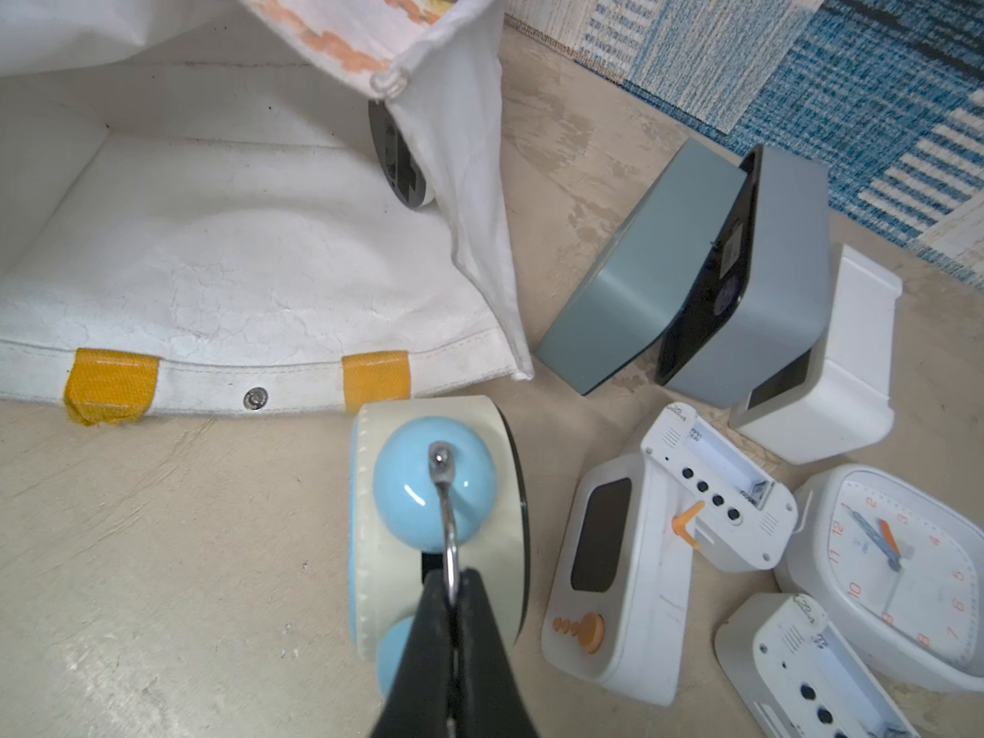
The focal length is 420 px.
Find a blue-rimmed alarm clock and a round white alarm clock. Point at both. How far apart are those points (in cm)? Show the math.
Blue-rimmed alarm clock: pixel (395, 536), depth ≈ 11.5 cm
Round white alarm clock: pixel (908, 575), depth ≈ 22.5 cm
Gap in the image plane ≈ 27.1 cm
Depth gap = 22.5 − 11.5 = 11.0 cm
Distance = √(gap in the image plane² + depth gap²) = √(27.1² + 11.0²) = 29.2 cm
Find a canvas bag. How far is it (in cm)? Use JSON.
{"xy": [149, 206], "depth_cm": 28.5}
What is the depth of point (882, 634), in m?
0.204
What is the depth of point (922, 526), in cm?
23.9
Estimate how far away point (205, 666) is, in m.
0.196
